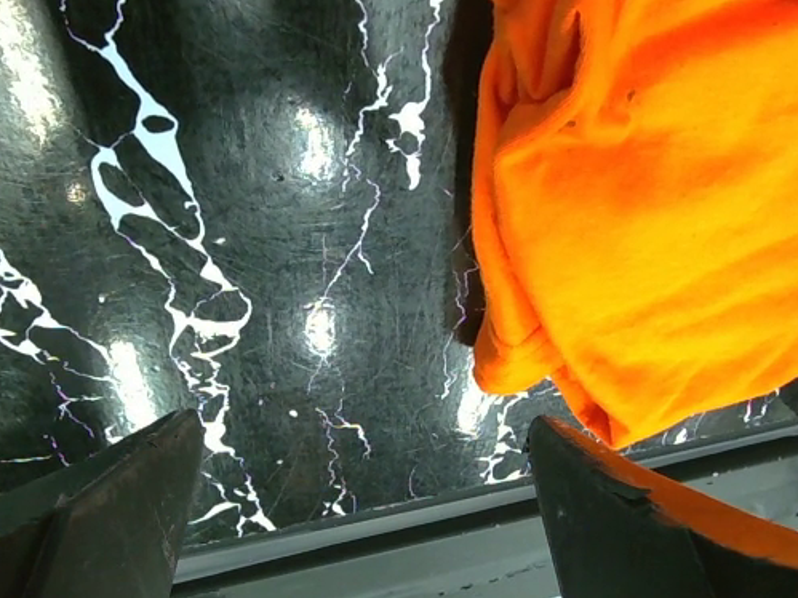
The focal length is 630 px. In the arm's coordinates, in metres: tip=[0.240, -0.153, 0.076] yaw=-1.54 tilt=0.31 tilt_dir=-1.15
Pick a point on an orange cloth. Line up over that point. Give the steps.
Orange cloth: at (680, 167)
Going straight down, the gripper lands at: (309, 267)
Error right in the picture ≈ 0.096 m
Error up in the picture ≈ 0.040 m
Picture right, in the arm's axes = (cos(yaw), sin(yaw)) = (cos(-1.54), sin(-1.54)) = (0.031, -1.000)
Picture up, in the arm's axes = (-sin(yaw), cos(yaw)) = (1.000, 0.031)
Move = error right × picture right + error up × picture up = 0.096 × (0.031, -1.000) + 0.040 × (1.000, 0.031) = (0.043, -0.095) m
Target = tip + move = (0.240, -0.153) + (0.043, -0.095) = (0.283, -0.248) m
Length of the move = √(0.043² + (-0.095)²) = 0.104 m
Lined up already (within 0.02 m)? 0.104 ≥ 0.02, so no
